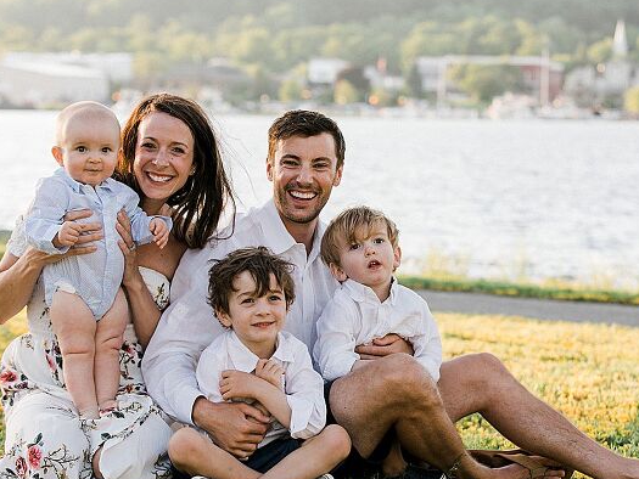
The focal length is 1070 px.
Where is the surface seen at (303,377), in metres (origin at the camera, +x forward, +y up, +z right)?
(4.23, -0.55, -0.06)

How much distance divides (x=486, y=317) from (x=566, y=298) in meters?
2.37

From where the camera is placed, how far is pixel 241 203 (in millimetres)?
4891

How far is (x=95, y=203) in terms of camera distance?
14.5ft

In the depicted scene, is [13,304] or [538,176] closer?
[13,304]

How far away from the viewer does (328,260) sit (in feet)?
15.1

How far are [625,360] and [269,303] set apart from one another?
5.19 meters

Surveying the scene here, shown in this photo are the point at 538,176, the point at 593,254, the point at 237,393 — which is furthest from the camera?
the point at 538,176

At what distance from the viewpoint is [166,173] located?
4595mm

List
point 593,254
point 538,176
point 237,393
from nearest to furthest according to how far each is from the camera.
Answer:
point 237,393 → point 593,254 → point 538,176

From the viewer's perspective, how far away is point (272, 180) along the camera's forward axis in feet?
15.5

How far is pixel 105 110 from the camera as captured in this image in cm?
445

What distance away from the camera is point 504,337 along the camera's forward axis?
380 inches

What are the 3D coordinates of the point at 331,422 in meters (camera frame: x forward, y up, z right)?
(4.32, -0.74, 0.05)

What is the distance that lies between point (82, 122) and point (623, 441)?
11.1 ft

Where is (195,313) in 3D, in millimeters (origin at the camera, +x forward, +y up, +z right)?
(4455, -306, -516)

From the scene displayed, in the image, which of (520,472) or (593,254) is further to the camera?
(593,254)

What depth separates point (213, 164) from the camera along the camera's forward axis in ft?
15.6

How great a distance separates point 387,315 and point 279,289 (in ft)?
1.81

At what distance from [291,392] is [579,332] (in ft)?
21.1

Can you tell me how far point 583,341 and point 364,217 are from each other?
5677mm

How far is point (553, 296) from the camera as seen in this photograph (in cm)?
1332

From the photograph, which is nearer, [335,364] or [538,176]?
[335,364]
